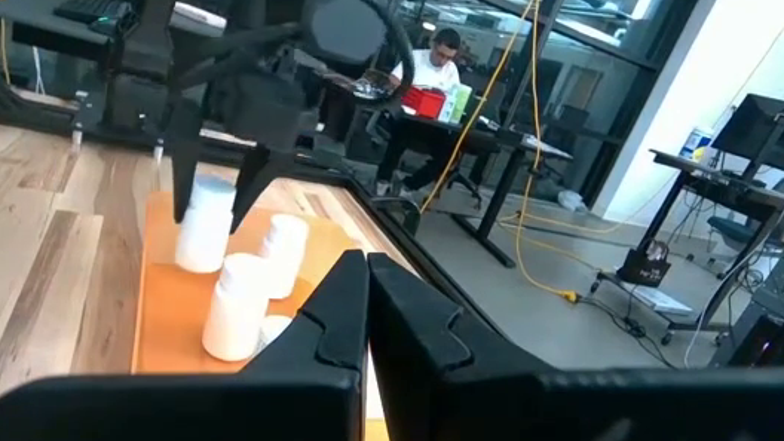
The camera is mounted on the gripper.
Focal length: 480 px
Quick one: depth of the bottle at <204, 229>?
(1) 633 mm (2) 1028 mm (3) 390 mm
3

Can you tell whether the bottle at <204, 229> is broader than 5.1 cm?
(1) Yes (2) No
2

